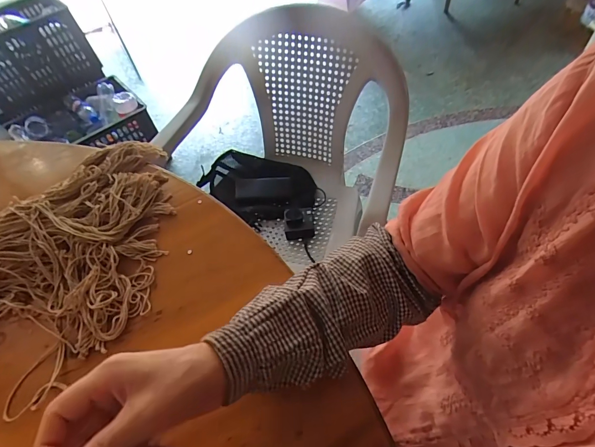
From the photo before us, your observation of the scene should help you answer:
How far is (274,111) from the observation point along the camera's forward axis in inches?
36.51

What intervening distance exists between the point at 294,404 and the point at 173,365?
138 millimetres

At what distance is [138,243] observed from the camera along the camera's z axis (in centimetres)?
43.6

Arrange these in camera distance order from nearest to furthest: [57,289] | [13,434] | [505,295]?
[505,295] → [13,434] → [57,289]

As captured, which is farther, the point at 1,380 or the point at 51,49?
the point at 51,49

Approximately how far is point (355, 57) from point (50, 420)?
789 millimetres

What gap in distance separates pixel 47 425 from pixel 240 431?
155mm

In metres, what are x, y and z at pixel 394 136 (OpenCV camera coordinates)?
(0.194, -0.173, 0.696)

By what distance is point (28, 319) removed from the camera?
0.40 metres

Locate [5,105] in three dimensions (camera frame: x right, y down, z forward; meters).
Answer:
(-1.143, -0.461, 1.377)

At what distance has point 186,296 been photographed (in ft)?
1.31

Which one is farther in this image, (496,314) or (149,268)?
(149,268)

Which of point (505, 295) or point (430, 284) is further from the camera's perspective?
point (430, 284)

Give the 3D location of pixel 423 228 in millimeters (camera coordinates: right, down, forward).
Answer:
(119, 5, 329)

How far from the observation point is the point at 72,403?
0.760 feet

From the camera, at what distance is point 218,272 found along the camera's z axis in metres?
0.41

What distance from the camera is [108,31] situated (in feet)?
6.75

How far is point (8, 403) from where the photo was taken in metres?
0.35

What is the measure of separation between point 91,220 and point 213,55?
0.53m

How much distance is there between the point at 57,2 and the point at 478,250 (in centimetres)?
174.4

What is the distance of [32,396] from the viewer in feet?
1.15

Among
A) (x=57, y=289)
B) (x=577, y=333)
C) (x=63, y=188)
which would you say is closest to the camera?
(x=577, y=333)

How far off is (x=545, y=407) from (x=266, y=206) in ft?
2.47
